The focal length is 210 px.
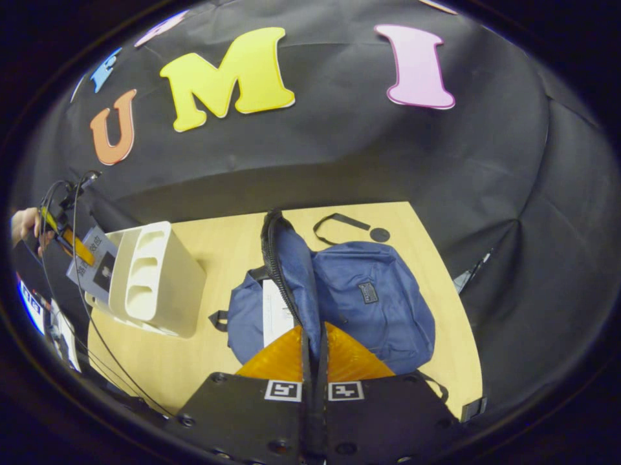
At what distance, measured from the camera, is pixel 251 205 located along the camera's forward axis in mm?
679

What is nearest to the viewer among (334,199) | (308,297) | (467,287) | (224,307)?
(308,297)

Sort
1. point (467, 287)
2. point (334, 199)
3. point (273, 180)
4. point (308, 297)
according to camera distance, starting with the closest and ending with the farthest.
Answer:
point (308, 297), point (273, 180), point (334, 199), point (467, 287)

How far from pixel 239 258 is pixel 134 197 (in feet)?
1.80

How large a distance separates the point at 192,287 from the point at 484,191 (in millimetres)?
903

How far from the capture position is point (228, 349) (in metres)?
0.36

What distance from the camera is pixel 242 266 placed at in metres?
0.54

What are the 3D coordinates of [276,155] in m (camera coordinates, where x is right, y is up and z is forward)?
(-0.089, 0.233, 0.530)

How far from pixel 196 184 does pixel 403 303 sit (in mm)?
673

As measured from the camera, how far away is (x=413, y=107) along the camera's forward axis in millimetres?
392

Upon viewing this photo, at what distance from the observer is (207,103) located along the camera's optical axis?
41.4 cm

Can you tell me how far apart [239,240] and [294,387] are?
1.953 ft

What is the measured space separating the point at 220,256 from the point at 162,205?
0.36 meters

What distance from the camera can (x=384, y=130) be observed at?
0.46 m

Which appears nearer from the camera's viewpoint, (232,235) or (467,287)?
(232,235)

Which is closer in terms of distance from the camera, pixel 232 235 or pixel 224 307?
pixel 224 307

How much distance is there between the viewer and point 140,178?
0.56m

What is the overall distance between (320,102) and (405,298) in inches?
20.77

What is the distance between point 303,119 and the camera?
455 millimetres

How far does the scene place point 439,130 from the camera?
43.0cm

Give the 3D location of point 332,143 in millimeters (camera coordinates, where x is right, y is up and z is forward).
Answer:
(56, 258, 499)

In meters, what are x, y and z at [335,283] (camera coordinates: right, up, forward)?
(0.051, -0.117, 0.418)

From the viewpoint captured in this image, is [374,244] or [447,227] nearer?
[374,244]
